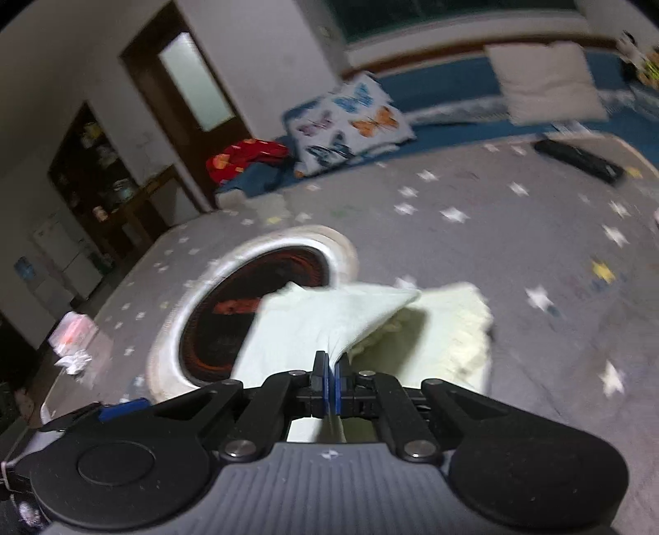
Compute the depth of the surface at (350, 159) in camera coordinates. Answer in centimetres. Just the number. 148.7
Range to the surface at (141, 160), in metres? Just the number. 2.543
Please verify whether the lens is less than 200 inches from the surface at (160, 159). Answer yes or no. Yes
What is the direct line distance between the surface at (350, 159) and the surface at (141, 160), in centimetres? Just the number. 239.4
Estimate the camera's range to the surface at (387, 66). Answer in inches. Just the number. 66.6
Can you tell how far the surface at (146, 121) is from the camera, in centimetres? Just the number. 218.3
